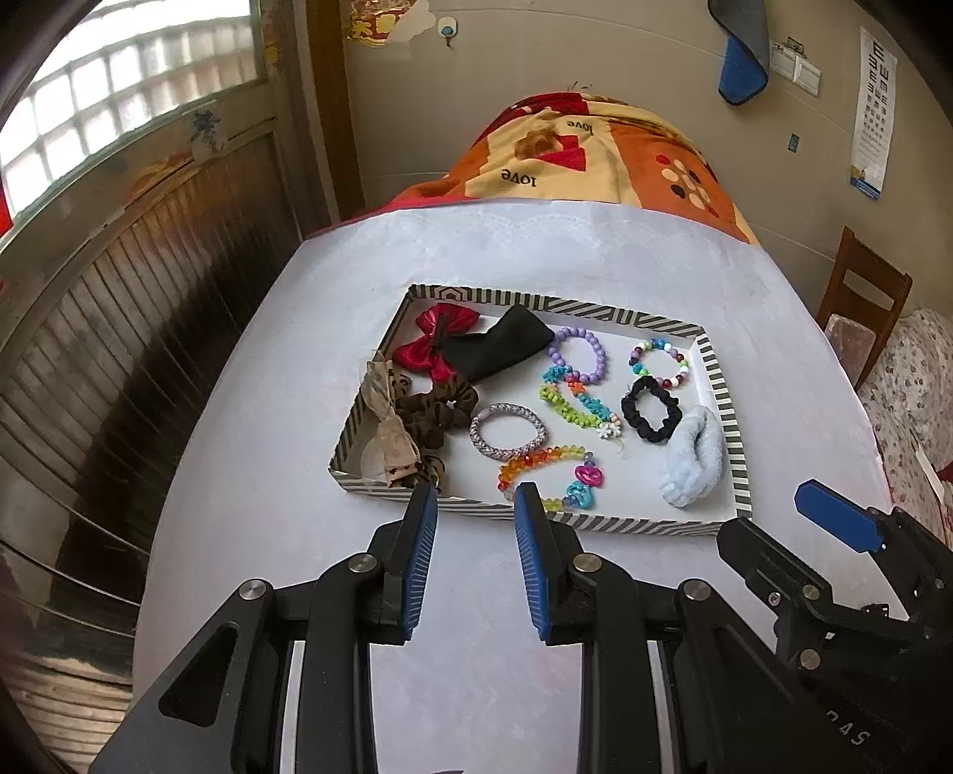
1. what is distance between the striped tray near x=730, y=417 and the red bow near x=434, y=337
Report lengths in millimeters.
291 mm
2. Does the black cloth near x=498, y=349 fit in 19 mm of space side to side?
no
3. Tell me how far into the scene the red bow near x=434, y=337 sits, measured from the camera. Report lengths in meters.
0.343 m
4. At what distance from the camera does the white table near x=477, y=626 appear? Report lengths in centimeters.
21.5 cm
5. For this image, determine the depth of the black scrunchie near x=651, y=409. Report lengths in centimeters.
32.2 cm
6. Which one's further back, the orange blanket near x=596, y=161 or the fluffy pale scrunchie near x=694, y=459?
the orange blanket
